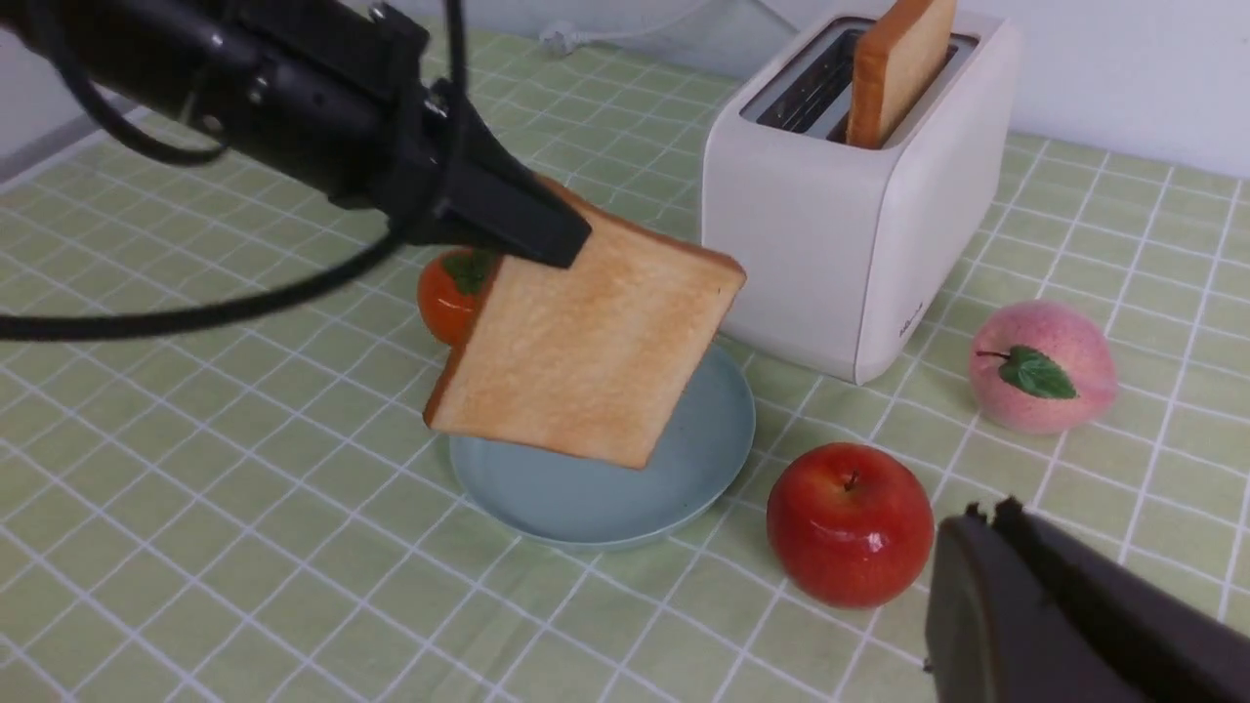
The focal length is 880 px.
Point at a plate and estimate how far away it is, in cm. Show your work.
Position in the image: (583, 504)
Edge pixels: (488, 512), (755, 416)
Span in the image = √((755 - 488)² + (512 - 416)²) = 284 px
Physical span ≈ 16.9 cm
Distance = focal length × physical span / span in the image = 880 × 16.9 / 284 = 52.4 cm
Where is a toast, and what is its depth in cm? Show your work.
Position in the image: (574, 359)
Edge pixels: (532, 446), (643, 227)
Span in the image = √((643 - 532)² + (446 - 227)²) = 246 px
Physical span ≈ 10.9 cm
Distance = focal length × physical span / span in the image = 880 × 10.9 / 246 = 39.0 cm
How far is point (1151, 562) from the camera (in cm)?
46.1
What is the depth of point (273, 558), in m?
0.518
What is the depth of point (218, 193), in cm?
82.3
